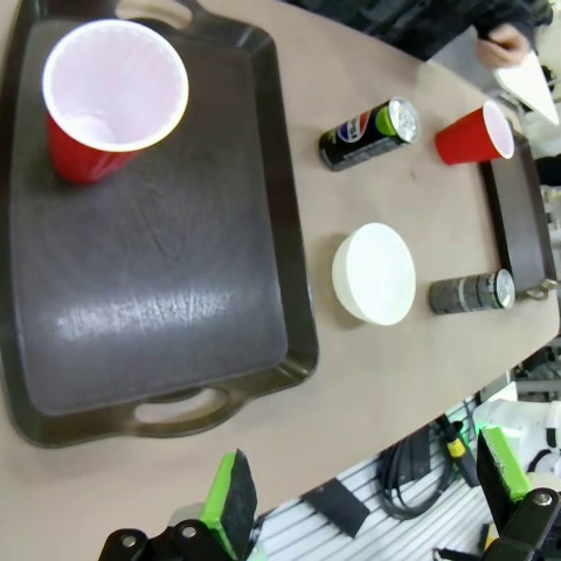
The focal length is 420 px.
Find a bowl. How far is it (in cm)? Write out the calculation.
Pixel: (373, 263)
Endpoints: (374, 223), (374, 323)
Span in pixels = 323 - 223 = 100 px
True span ≈ 10.7 cm
Depth = focal length × true span / span in pixels = 420 × 10.7 / 100 = 44.9 cm
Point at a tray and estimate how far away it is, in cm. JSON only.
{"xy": [150, 285], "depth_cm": 32.2}
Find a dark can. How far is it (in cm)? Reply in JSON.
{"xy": [386, 127], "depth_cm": 41.0}
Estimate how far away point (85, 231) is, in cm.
28.7
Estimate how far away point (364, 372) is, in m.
0.488
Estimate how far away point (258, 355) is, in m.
0.390
